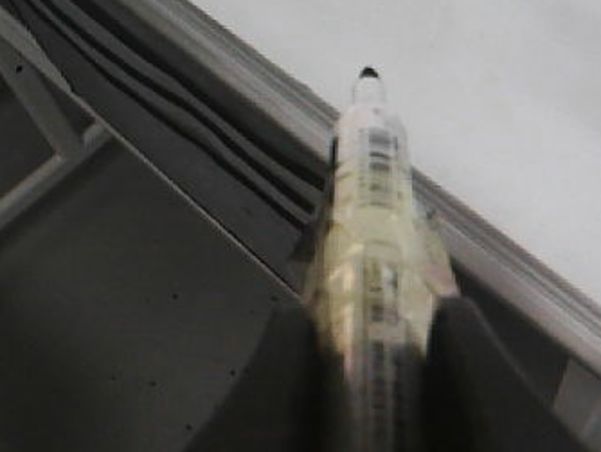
Prompt: Out of the surface at column 258, row 402 and the surface at column 137, row 422, which one is the farther away?
Response: the surface at column 137, row 422

Prompt: The surface at column 195, row 18 vs the surface at column 49, row 175: is the first one farther from the camera? True or false?
Response: false

Prompt: In this picture, how far from the camera is the surface at column 477, row 53?
Response: 28.0 centimetres

Prompt: Tell me the distance between the camera and the surface at column 281, row 216.
Response: 58.3 centimetres

Prompt: Depth estimate for the surface at column 18, row 321, please.
Response: 127.3 centimetres

